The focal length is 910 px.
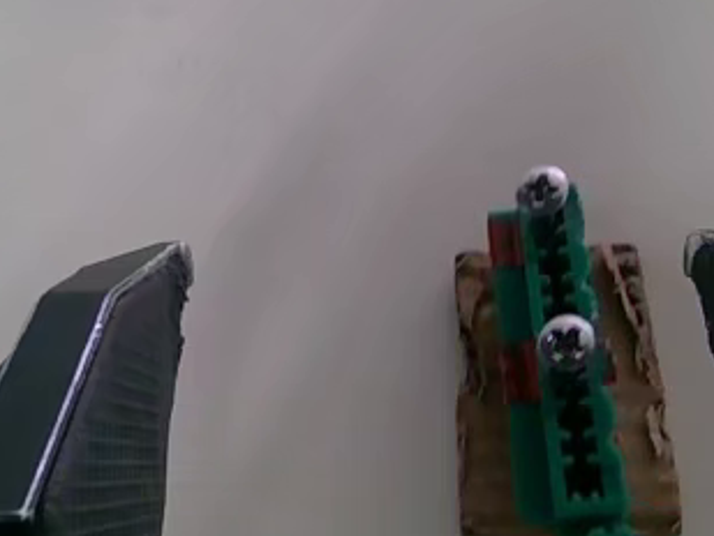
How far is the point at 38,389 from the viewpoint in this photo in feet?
0.221

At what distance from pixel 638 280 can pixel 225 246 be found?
59 mm

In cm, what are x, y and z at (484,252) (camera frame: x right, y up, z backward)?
(1.8, 0.2, -12.7)

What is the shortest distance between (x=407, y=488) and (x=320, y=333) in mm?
25

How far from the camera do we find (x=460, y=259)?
0.416ft

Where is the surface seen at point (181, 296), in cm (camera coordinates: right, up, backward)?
(-2.1, -0.3, -10.8)

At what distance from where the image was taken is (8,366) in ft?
0.229

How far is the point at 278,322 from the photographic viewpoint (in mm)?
128

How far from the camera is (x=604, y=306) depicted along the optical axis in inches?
4.58

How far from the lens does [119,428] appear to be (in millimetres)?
74

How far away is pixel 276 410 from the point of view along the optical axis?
0.400 ft

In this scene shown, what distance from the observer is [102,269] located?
0.299 feet

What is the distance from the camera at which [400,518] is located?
0.115m

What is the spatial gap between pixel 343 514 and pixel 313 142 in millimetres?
58

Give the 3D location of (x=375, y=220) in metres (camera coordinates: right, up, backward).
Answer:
(0.003, 0.007, -0.134)

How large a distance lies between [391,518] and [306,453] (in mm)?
14

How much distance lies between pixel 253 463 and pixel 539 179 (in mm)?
52

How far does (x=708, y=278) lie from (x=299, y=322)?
0.054m
